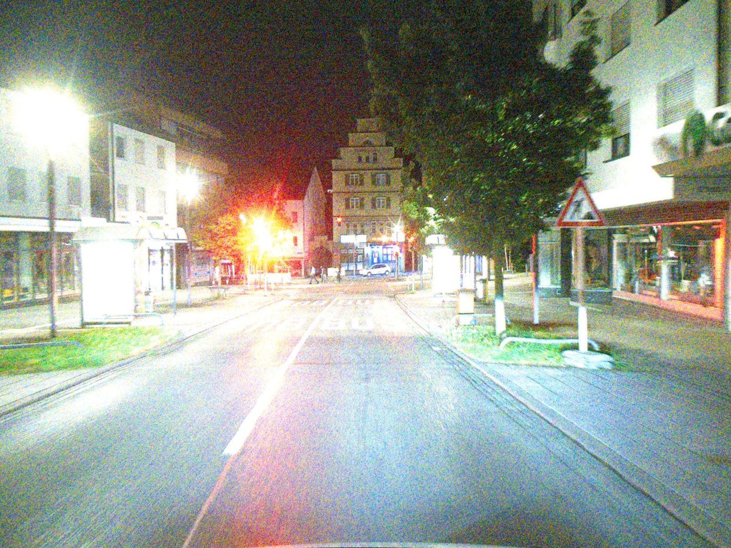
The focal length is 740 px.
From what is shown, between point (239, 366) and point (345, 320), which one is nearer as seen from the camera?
point (239, 366)

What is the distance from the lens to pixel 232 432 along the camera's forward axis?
279 inches

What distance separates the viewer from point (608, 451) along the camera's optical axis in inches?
247

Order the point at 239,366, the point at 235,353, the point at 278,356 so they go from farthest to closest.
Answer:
the point at 235,353 > the point at 278,356 > the point at 239,366

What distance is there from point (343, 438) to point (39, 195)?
33304 millimetres

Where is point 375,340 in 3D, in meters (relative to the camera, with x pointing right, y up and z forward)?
(0.21, -1.39, 16.05)

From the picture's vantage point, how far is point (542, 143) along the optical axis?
13.3 metres

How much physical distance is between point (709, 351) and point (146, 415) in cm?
874

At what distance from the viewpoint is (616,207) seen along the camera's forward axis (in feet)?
61.6

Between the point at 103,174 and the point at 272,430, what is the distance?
126 ft

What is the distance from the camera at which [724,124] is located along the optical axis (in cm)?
1220

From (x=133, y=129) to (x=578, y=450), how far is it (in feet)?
143

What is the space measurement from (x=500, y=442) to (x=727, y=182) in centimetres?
1106

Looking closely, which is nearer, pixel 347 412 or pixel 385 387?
pixel 347 412

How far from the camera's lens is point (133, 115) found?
52725mm

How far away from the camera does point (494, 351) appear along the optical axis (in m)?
12.8

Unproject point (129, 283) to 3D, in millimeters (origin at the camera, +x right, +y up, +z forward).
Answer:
(-6388, -236, 19913)

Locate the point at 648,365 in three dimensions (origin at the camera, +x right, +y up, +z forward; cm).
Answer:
(411, -127, 1076)

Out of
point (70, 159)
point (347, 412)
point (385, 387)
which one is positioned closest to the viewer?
point (347, 412)

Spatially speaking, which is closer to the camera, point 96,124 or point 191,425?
point 191,425

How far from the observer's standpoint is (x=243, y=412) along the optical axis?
8060 millimetres

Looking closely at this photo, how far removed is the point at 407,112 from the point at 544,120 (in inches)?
113

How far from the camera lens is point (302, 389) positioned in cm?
972
